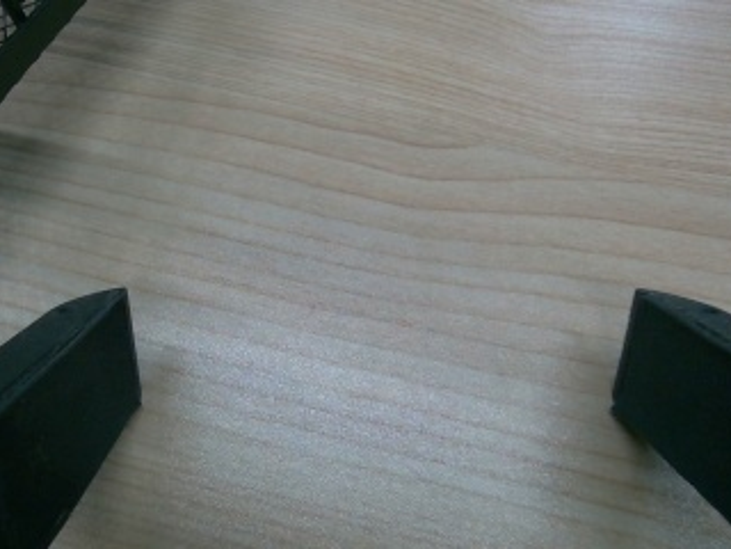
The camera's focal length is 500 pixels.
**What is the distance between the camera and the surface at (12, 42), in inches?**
The surface at (12, 42) sits about 4.5 in away.

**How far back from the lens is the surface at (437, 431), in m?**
About 0.110 m from the camera.

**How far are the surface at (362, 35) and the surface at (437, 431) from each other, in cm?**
Estimated: 13.0 cm.

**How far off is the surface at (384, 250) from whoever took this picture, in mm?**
The surface at (384, 250) sits about 131 mm away.

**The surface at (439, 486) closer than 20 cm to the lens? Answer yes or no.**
yes

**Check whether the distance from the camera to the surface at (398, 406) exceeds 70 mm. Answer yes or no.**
yes

